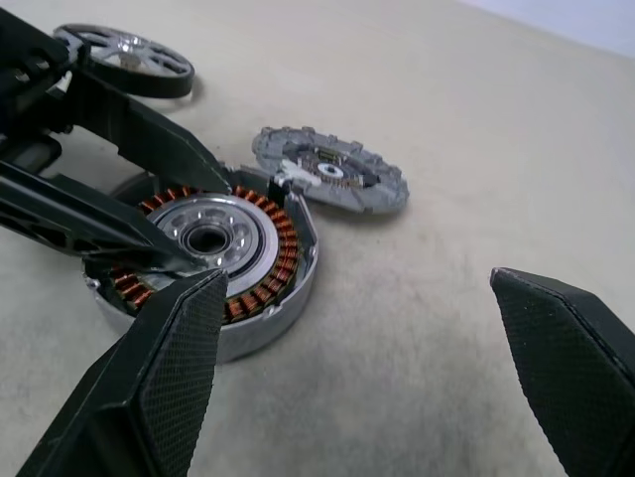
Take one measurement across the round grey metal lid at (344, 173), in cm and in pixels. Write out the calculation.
Physical size ≈ 7.0 cm
Endpoints: (252, 144), (408, 193)
Size in pixels = √((408 - 252)² + (193 - 144)²) = 164 px
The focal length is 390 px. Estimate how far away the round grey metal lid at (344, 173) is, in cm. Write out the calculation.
Distance from the camera = focal length · physical size / size in pixels = 390 · 7.0 / 164 = 16.6 cm
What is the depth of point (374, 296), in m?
0.142
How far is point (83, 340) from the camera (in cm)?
11.3
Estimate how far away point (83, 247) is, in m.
0.103
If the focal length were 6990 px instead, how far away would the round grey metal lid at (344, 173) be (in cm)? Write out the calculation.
Distance from the camera = focal length · physical size / size in pixels = 6990 · 7.0 / 164 = 298.4 cm
